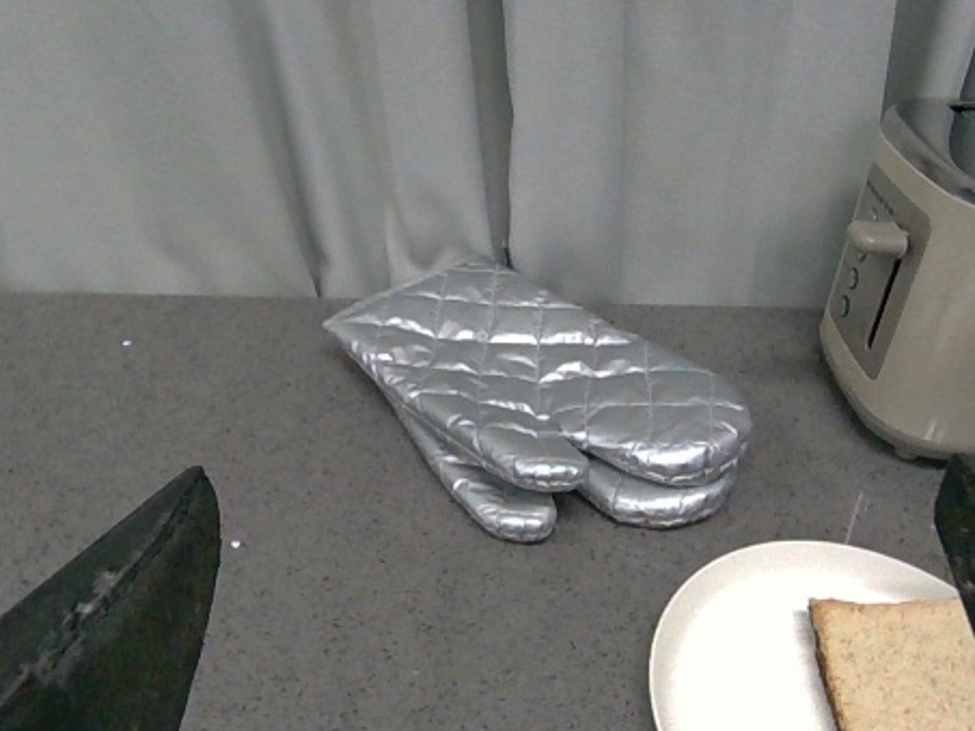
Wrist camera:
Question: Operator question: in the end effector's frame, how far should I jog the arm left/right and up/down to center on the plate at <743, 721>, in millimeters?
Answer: right 106 millimeters / down 279 millimeters

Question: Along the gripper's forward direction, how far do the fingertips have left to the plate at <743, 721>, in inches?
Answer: 6.6 inches

